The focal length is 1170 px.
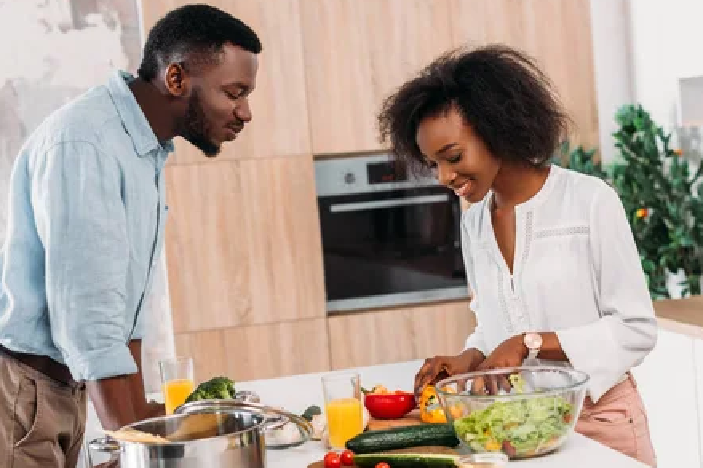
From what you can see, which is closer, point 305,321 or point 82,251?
point 82,251

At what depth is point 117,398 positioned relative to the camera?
7.28 ft

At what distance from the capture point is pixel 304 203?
4699mm

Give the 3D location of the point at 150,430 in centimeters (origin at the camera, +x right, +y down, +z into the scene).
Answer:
(-35, 34, 206)

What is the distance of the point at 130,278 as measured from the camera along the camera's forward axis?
2409mm

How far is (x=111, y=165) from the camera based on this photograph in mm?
2300

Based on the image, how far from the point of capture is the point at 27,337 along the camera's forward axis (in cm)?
241

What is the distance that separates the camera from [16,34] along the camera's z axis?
4.68 meters

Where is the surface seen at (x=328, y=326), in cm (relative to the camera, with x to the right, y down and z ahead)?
(-9, 38, 475)

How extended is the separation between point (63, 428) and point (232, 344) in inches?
85.3

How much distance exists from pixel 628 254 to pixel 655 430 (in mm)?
2018

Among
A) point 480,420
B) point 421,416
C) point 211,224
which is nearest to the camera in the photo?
point 480,420

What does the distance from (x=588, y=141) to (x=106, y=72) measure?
2.06 meters

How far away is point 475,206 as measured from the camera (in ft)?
8.64

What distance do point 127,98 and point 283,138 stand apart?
2237 millimetres

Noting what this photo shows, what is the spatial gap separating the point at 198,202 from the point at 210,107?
7.08 ft

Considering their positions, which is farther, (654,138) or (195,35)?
(654,138)

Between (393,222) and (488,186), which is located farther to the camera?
(393,222)

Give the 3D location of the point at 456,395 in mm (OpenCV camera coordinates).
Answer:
(181, 279, 2008)

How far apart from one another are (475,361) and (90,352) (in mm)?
798

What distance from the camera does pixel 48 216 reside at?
2246 mm

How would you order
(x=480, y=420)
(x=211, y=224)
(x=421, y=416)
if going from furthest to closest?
(x=211, y=224)
(x=421, y=416)
(x=480, y=420)

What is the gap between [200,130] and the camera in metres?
2.51
